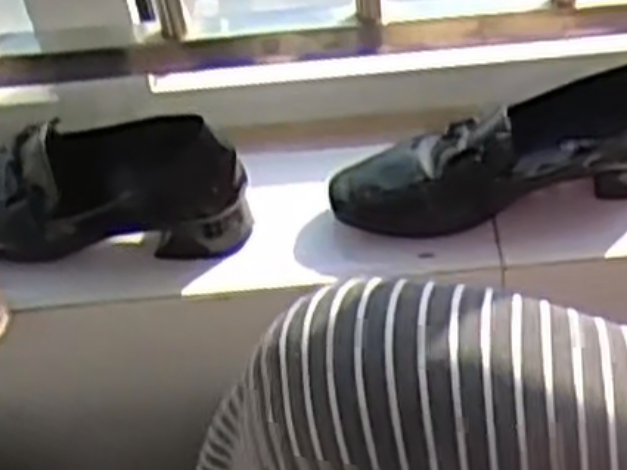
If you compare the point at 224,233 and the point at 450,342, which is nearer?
the point at 450,342

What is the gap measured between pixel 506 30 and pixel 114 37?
26.8 centimetres

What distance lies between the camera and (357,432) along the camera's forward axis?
1.168ft

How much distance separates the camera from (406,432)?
35.4cm

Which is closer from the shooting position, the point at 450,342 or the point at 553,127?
the point at 450,342

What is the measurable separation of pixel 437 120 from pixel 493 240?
0.148m

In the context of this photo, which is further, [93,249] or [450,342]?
[93,249]

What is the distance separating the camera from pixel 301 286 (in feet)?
2.579

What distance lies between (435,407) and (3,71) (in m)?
0.496

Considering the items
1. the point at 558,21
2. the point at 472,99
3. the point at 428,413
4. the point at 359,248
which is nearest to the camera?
the point at 428,413

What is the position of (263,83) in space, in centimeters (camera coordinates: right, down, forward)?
(-3.9, -11.8, 87.7)

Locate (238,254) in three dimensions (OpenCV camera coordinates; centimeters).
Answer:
(-5.3, 1.4, 79.2)

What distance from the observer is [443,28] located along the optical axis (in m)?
0.725

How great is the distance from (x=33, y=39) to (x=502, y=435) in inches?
21.89

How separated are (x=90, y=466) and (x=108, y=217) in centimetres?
27.7

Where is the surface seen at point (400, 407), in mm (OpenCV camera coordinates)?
(29, 57, 356)

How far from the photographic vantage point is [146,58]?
29.64 inches

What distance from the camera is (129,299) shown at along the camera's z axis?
0.786 meters

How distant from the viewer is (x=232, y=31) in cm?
73.7

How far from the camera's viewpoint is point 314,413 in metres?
0.361

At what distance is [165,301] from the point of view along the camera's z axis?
0.788 meters

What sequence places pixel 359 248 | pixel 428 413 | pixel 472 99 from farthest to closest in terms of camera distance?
pixel 472 99
pixel 359 248
pixel 428 413

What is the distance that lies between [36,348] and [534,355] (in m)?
0.550
